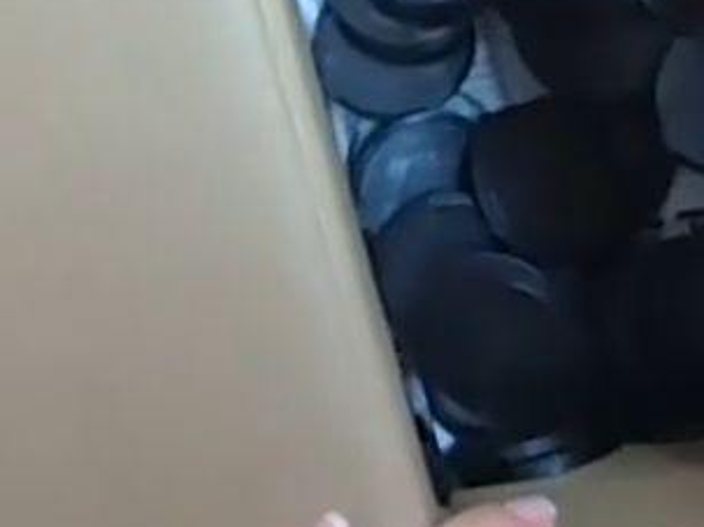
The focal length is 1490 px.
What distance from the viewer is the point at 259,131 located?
0.944ft

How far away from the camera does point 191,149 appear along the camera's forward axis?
291mm

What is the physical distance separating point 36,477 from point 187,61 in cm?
8.9

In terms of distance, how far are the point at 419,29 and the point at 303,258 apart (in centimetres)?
19.3

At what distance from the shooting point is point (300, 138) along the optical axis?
28.7 cm

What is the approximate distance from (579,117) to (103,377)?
0.223m

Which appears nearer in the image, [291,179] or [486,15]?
[291,179]

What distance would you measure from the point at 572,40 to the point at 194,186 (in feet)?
0.709

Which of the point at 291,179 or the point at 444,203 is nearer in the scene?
the point at 291,179

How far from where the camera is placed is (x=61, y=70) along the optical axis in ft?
0.965

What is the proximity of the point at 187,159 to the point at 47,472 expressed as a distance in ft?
0.228

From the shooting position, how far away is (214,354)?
0.964 feet

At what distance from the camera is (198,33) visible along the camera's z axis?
0.945ft

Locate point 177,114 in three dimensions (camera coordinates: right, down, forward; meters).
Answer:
(-0.034, -0.029, 0.291)

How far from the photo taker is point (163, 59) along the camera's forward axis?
0.951ft

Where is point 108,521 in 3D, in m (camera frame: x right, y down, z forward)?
(-0.048, 0.051, 0.301)

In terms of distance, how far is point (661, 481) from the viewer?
398mm

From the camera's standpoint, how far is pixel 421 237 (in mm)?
466

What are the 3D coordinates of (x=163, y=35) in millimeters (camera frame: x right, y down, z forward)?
(-37, -45, 289)

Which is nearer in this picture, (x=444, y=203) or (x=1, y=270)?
(x=1, y=270)
